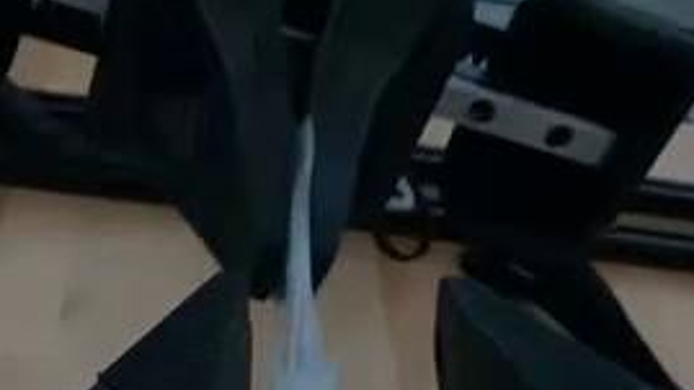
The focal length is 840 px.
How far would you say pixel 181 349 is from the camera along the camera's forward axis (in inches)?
3.17

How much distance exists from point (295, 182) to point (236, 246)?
0.54 inches

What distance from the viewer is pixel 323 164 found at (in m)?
0.133

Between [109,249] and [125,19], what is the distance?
30.8 cm

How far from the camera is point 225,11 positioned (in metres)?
0.148

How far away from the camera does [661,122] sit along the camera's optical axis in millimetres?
203

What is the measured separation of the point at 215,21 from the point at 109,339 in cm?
29.3

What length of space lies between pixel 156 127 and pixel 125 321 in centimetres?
26.9

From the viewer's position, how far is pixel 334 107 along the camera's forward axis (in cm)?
14.3

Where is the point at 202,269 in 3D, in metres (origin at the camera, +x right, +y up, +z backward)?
(-0.080, -0.041, -0.457)

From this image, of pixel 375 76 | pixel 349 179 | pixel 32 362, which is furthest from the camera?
pixel 32 362

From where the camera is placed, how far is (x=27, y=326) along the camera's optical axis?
0.397 meters

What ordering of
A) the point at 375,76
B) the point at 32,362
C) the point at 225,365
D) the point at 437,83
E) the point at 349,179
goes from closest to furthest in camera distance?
the point at 225,365 < the point at 349,179 < the point at 375,76 < the point at 437,83 < the point at 32,362

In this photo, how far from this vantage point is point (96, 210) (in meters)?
0.471

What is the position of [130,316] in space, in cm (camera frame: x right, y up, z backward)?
(-11.0, -6.1, -41.9)

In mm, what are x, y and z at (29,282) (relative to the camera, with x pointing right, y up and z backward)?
(-164, -45, -419)

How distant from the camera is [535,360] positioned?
0.268ft

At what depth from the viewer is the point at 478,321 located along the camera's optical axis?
9.1 cm

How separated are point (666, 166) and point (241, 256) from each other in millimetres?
595

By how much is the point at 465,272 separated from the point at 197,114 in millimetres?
375

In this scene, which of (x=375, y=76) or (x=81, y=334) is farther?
(x=81, y=334)

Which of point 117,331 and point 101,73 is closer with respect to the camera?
point 101,73

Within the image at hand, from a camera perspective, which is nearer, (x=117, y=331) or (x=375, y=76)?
(x=375, y=76)
